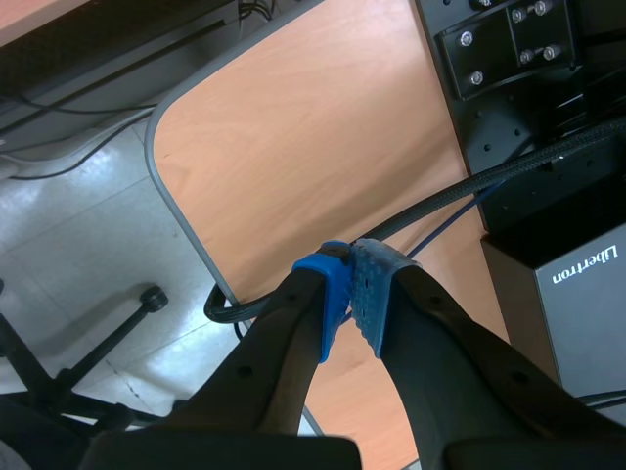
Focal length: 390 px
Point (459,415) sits 2.9 in from the camera.
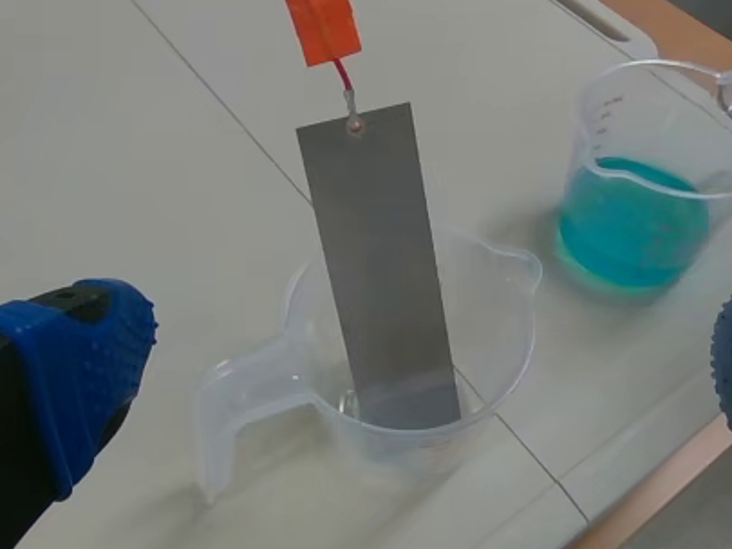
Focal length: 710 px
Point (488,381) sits 13.8 in from the camera.
